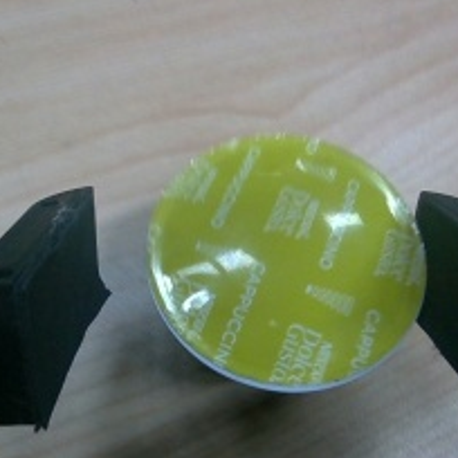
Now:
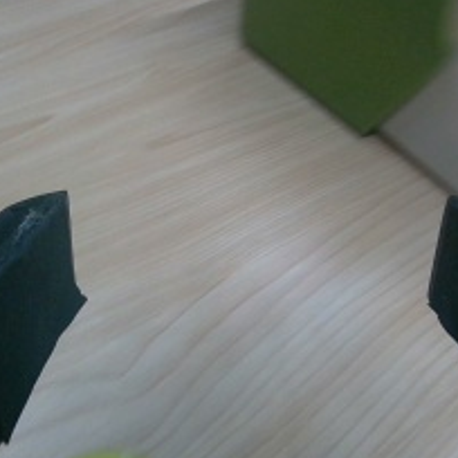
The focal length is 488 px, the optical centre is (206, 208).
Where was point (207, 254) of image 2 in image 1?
[381, 17]
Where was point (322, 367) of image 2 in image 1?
out of view
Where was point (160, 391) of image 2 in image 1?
[324, 138]
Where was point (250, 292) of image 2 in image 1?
[431, 62]
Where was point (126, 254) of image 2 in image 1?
[285, 3]
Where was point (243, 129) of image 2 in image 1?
out of view
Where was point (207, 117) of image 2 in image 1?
out of view
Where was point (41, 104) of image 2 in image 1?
out of view
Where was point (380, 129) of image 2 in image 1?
out of view
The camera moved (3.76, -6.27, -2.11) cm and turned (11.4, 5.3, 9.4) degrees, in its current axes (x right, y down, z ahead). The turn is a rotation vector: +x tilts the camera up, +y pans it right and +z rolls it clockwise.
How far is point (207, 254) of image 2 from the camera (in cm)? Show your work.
Same point in image 1: (381, 17)
Lens distortion: small
With the camera's turn undone = (381, 17) rotated by (-11.4, -5.3, -9.4) degrees = (300, 105)
Parallax in y = 105 - 254 = -149 px
Pixels from centre = 105 - 208 = -103 px
Depth = (focal length * move down - pixels from centre * move ahead) / parallax = (488 * (-6.27) - (-103) * (-2.11)) / (-149) = (-3059.76 - 217.33) / (-149) = -3277.09 / (-149) = 22.0 cm
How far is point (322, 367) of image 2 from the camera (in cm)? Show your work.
Same point in image 1: out of view, so can't triangulate
Estimated depth ~ 18.4 cm
